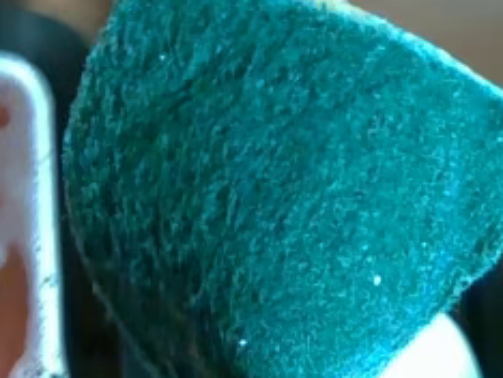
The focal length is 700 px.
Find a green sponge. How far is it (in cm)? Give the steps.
Position in the image: (310, 177)
Opposite edges: (101, 296), (424, 42)
Size in pixels = √((424 - 101)² + (296 - 42)²) = 411 px
True size ≈ 5.6 cm
Distance = focal length · true size / size in pixels = 700 · 5.6 / 411 = 9.5 cm
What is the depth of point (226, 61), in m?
0.093
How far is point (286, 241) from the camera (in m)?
0.090
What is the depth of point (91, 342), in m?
0.252
